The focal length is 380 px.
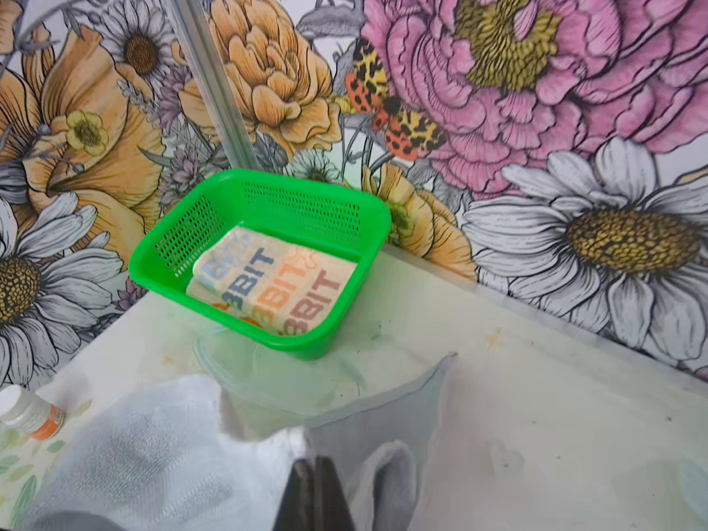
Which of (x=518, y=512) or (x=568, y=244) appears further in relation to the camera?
(x=568, y=244)

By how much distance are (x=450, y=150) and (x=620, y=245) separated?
20.0 cm

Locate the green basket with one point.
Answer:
(250, 182)

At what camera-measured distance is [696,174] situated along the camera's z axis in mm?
344

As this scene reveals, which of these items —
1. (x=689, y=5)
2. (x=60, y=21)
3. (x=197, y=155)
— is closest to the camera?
(x=689, y=5)

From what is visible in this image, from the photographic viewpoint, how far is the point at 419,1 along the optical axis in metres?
0.385

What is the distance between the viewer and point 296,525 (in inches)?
2.72

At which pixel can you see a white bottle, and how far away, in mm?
(27, 412), 452 mm

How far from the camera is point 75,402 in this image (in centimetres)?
52.1

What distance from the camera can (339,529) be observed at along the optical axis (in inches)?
2.71

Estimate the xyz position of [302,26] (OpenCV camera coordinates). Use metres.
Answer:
(-0.071, -0.295, 0.489)

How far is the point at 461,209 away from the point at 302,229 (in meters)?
0.275

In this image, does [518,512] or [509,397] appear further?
[509,397]

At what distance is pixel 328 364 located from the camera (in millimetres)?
509

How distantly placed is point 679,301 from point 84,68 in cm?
77.7

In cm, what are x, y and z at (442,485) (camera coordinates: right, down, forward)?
(8.8, 21.4, 40.5)

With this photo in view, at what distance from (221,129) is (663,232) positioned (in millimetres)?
673

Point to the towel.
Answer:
[162,478]

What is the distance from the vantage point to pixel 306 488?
0.079m

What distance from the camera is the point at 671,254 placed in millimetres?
397
